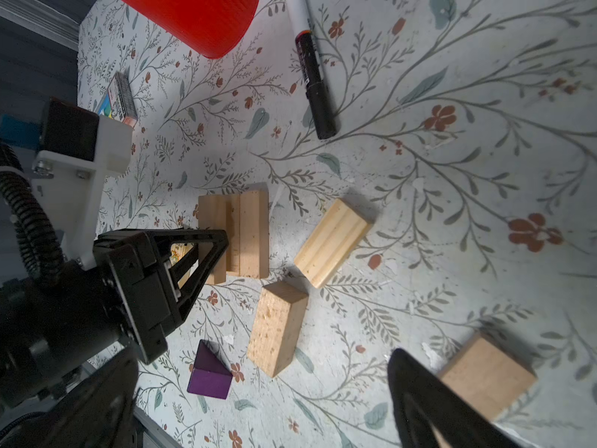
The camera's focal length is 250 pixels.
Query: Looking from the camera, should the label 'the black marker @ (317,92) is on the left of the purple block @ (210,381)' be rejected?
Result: yes
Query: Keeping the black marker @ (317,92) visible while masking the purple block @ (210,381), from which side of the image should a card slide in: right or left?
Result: left
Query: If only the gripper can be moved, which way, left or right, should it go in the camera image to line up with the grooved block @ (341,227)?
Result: right
